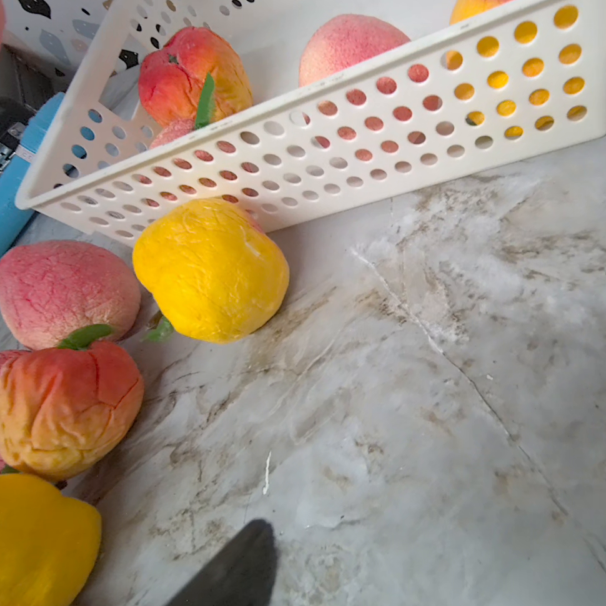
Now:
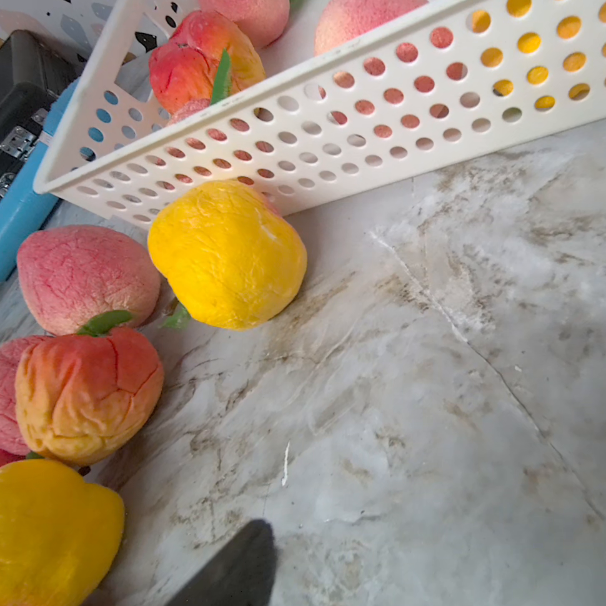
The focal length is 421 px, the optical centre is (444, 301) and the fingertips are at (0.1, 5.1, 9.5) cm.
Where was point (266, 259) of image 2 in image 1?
[250, 274]
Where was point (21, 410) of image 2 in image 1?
out of view
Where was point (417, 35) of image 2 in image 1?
[396, 70]
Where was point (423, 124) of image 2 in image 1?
[402, 149]
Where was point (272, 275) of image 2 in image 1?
[256, 290]
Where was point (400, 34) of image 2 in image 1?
[380, 69]
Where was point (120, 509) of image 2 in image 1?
[97, 523]
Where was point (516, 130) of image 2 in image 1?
[488, 156]
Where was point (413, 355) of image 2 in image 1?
[392, 366]
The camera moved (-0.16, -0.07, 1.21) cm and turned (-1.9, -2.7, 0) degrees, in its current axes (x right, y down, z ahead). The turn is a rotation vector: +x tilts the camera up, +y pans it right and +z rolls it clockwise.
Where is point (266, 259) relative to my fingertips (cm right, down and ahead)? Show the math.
Match in image 1: (250, 274)
Lens distortion: small
With the camera's turn undone = (250, 274) rotated by (1.9, 2.7, 0) degrees = (273, 261)
Parallax in x = 273 - 266 = 7 px, too small to triangulate
Depth: about 20.1 cm
Right of the camera = (x - centre x) * depth / focal length = (266 - 444) * 20.1 / 421 = -8.5 cm
Down from the camera = (y - centre y) * depth / focal length = (259 - 301) * 20.1 / 421 = -2.0 cm
From the fingertips = (right, down, depth) - fingertips = (-8.5, -2.0, 20.1) - (0.1, 5.1, 9.5) = (-8.6, -7.1, 10.6) cm
Would the fingertips close on that exact spot? no
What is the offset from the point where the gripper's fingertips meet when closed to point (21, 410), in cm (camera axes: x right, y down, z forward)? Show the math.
Match in image 1: out of view, so can't triangulate
Depth: about 20.5 cm
Right of the camera: about -20.6 cm
Down from the camera: about 4.9 cm
From the fingertips = (right, down, depth) - fingertips = (-20.6, 4.9, 20.5) - (0.1, 5.1, 9.5) = (-20.7, -0.2, 11.0) cm
Would the fingertips close on that exact spot? no
